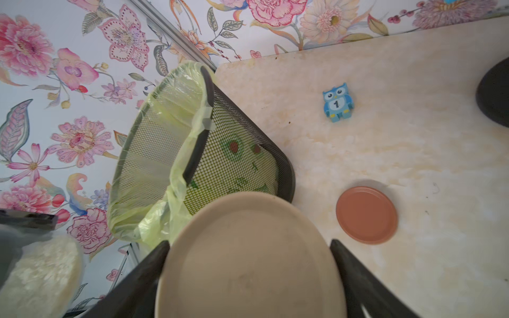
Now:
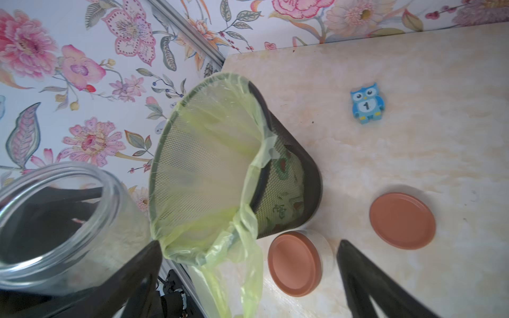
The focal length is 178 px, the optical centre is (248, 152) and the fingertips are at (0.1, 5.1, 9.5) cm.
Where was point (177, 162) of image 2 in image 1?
[148, 152]
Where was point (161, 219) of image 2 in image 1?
[120, 202]
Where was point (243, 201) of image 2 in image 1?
[176, 168]
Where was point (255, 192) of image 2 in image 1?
[189, 162]
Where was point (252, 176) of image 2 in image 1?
[189, 147]
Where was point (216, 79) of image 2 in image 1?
[180, 69]
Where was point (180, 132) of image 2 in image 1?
[152, 123]
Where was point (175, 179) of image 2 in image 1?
[143, 168]
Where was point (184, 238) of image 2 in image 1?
[136, 219]
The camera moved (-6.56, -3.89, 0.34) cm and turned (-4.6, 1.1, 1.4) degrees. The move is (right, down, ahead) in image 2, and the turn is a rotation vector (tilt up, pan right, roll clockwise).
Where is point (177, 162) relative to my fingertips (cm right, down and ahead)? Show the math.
In image 1: (148, 152)
Lens distortion: small
Corrected for the turn = (148, 152) rotated by (4.6, -1.1, -1.4) degrees = (143, 140)
Parallax in x = 143 - 177 = -34 px
Pixels from centre = 143 - 248 = -105 px
Depth = (focal length · move right - pixels from centre · move ahead) / parallax = (178 · (-6.56) - (-105) · 0.34) / (-34) = (-1167.68 - (-35.7)) / (-34) = -1131.98 / (-34) = 33.3 cm
Right of the camera ≈ -13.3 cm
Down from the camera ≈ 1.6 cm
From the fingertips = (right, down, depth) - fingertips = (-13.3, 1.6, 33.3) - (0.1, 5.1, 9.5) = (-13.4, -3.5, 23.8) cm
Between the fingers? no
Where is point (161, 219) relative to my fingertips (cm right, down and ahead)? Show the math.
In image 1: (120, 202)
Lens distortion: small
Corrected for the turn = (120, 202) rotated by (4.6, -1.1, -1.4) degrees = (118, 191)
Parallax in x = 118 - 161 = -43 px
Pixels from centre = 118 - 248 = -130 px
Depth = (focal length · move right - pixels from centre · move ahead) / parallax = (178 · (-6.56) - (-130) · 0.34) / (-43) = (-1167.68 - (-44.2)) / (-43) = -1123.48 / (-43) = 26.1 cm
Right of the camera ≈ -12.8 cm
Down from the camera ≈ 9.1 cm
From the fingertips = (right, down, depth) - fingertips = (-12.8, 9.1, 26.1) - (0.1, 5.1, 9.5) = (-12.9, 4.0, 16.6) cm
Between the fingers? no
